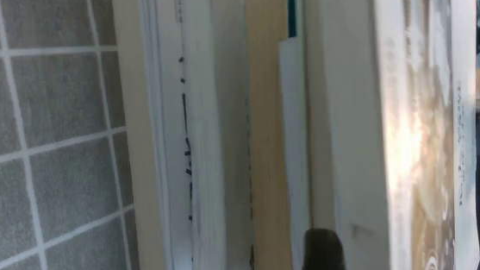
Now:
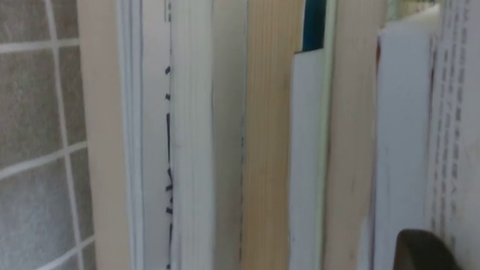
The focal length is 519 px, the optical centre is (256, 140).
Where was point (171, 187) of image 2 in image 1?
[189, 153]
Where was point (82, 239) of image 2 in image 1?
[124, 205]
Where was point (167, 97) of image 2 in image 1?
[182, 80]
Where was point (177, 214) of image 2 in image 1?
[194, 174]
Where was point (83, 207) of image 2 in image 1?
[124, 179]
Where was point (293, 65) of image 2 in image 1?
[279, 51]
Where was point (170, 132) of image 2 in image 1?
[185, 107]
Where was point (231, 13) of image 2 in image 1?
[229, 14]
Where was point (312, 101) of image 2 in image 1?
[293, 74]
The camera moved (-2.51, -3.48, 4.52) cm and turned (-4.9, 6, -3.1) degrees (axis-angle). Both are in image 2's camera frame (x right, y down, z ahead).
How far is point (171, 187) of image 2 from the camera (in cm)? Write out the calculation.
In image 1: (189, 153)
Lens distortion: small
Corrected for the turn = (189, 153) rotated by (4.9, -6, 3.1) degrees = (133, 103)
Shift in y = 103 - 187 = -84 px
Pixels from centre = 103 - 140 = -37 px
Depth = (focal length * move down - pixels from centre * move ahead) / shift = (519 * (-3.48) - (-37) * 4.52) / (-84) = (-1806.12 - (-167.24)) / (-84) = -1638.88 / (-84) = 19.5 cm
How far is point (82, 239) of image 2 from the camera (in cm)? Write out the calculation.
In image 1: (124, 205)
Lens distortion: small
Corrected for the turn = (124, 205) rotated by (4.9, -6, 3.1) degrees = (63, 153)
Shift in y = 153 - 239 = -86 px
Pixels from centre = 153 - 140 = 13 px
Depth = (focal length * move down - pixels from centre * move ahead) / shift = (519 * (-3.48) - 13 * 4.52) / (-86) = (-1806.12 - 58.76) / (-86) = -1864.88 / (-86) = 21.7 cm
